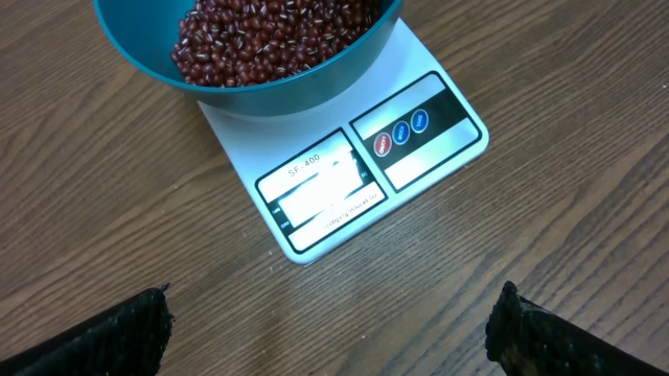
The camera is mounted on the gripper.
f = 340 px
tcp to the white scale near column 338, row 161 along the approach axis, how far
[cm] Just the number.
13.2

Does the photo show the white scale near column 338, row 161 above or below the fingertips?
above

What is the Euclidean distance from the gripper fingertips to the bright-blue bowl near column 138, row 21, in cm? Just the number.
19.4

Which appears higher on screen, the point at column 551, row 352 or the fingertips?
the fingertips

